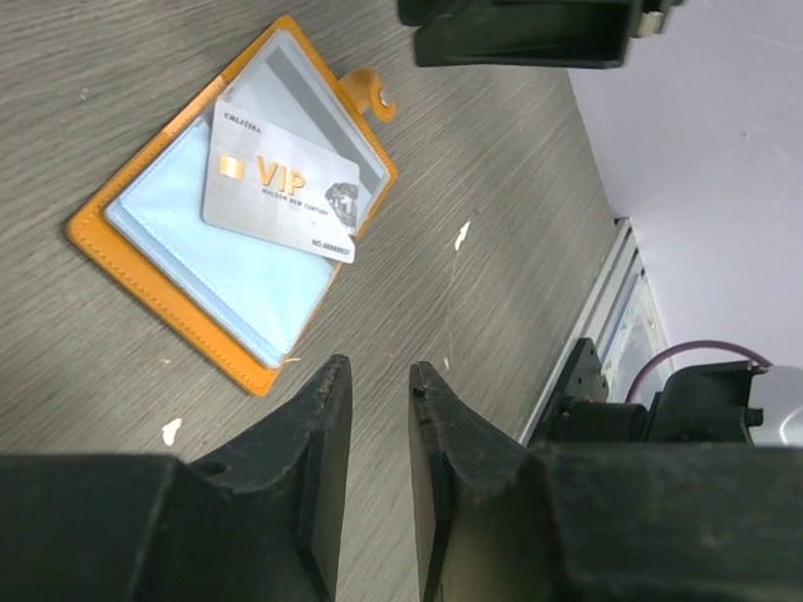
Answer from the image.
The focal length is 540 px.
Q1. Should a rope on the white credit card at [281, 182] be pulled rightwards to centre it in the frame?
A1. yes

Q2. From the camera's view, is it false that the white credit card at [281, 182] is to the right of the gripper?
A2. yes

